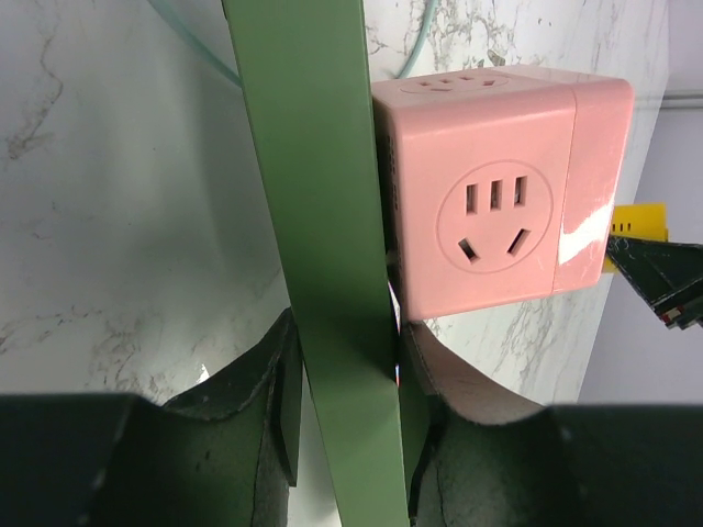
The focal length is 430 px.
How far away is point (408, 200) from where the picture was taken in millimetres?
99

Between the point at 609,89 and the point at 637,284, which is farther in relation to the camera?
the point at 637,284

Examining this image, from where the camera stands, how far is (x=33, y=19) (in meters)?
0.096

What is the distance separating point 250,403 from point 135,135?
86mm

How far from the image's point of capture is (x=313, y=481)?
8.35 inches

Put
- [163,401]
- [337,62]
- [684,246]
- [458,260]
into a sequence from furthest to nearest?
1. [684,246]
2. [163,401]
3. [458,260]
4. [337,62]

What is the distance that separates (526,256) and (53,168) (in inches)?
4.77

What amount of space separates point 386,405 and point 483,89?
0.099 metres

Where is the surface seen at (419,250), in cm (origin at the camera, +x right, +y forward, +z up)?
(1.5, 10.7, 0.3)

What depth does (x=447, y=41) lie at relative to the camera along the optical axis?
222 mm

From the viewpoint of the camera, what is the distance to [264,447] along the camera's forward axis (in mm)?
77

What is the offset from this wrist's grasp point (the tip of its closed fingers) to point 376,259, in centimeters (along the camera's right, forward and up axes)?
(0.6, -3.8, 2.0)

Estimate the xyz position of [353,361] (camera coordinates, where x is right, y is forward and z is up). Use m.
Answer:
(-0.001, 0.128, -0.029)

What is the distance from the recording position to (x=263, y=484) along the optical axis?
0.251 feet

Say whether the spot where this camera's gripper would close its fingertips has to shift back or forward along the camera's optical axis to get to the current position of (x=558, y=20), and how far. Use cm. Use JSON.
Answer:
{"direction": "forward", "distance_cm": 18.0}

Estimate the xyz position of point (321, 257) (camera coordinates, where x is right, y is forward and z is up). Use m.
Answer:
(-0.009, 0.109, 0.002)

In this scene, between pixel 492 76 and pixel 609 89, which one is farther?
pixel 492 76

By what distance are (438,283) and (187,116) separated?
8.8 cm

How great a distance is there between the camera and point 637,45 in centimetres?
54.5

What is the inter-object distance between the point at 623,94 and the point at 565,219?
30mm

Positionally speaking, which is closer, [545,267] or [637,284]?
[545,267]

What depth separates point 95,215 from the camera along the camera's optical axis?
0.114 meters

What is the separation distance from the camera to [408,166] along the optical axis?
0.311 feet

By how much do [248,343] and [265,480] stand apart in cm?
8.9

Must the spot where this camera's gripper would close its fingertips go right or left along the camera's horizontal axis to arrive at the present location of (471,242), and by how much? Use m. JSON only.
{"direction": "right", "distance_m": 0.030}

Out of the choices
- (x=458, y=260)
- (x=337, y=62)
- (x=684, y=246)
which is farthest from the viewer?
(x=684, y=246)

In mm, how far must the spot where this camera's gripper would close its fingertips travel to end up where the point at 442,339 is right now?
154
